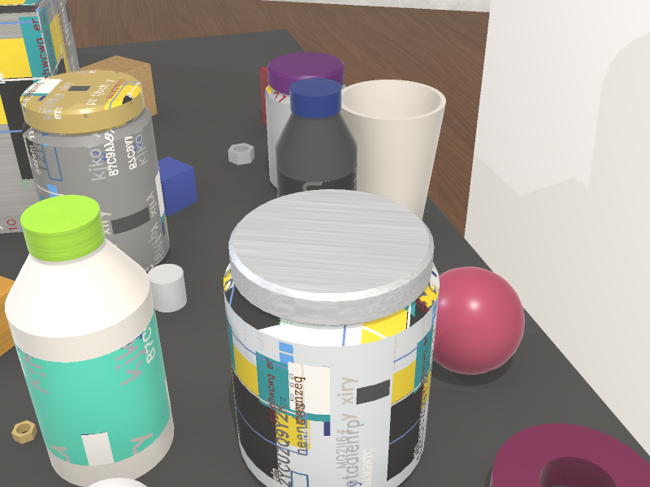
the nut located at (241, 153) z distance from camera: 0.604 m.
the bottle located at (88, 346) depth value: 0.291 m.
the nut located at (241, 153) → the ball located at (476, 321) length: 0.304 m.
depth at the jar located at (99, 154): 0.414 m.
